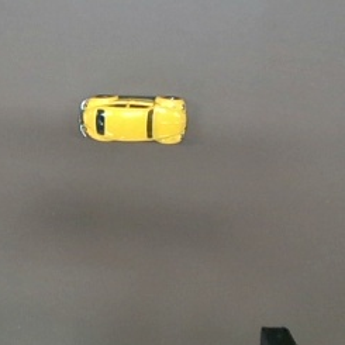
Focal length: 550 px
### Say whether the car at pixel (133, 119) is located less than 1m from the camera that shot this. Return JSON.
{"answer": true}

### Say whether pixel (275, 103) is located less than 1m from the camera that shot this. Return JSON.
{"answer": true}

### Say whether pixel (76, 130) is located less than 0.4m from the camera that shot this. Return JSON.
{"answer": false}

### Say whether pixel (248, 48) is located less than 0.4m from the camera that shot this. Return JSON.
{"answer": false}

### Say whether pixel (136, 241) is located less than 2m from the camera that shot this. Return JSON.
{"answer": true}

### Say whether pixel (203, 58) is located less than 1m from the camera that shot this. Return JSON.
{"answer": true}

